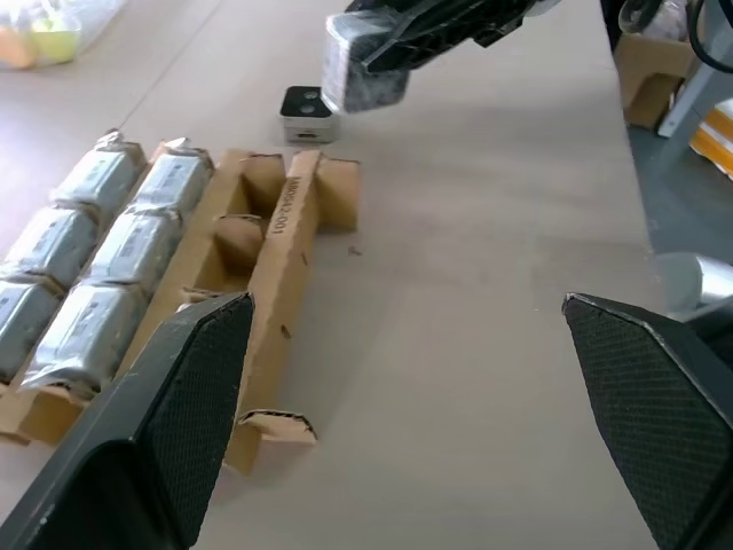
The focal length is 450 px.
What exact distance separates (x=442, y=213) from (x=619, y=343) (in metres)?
0.202

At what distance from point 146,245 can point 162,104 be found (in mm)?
180

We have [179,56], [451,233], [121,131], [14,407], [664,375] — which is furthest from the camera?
[179,56]

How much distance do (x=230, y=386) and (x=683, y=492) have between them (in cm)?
7.6

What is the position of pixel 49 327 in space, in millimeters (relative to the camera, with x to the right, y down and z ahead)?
(-144, 22, 202)

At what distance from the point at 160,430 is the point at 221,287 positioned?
0.185 metres

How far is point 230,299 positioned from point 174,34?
40.2 centimetres

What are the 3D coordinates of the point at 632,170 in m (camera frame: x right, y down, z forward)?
(0.176, -0.072, 0.296)

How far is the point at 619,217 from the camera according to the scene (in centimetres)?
27.3

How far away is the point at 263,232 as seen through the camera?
231mm

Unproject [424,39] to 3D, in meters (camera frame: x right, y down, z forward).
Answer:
(0.025, -0.106, 0.199)

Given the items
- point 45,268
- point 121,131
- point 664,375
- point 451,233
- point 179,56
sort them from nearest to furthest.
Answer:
point 664,375, point 45,268, point 451,233, point 121,131, point 179,56

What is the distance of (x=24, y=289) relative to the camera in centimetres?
19.9

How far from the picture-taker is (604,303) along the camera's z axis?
89mm

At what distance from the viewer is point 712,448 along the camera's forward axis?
0.194 feet

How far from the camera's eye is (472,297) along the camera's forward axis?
241 millimetres

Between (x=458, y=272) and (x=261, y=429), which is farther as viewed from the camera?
(x=458, y=272)

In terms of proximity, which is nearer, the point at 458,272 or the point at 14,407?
the point at 14,407

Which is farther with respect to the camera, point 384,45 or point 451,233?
point 451,233

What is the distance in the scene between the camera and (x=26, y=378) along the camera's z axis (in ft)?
0.554

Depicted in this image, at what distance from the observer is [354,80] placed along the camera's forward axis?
20.6 cm

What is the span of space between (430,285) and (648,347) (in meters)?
0.173

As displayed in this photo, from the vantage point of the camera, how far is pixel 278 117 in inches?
12.94
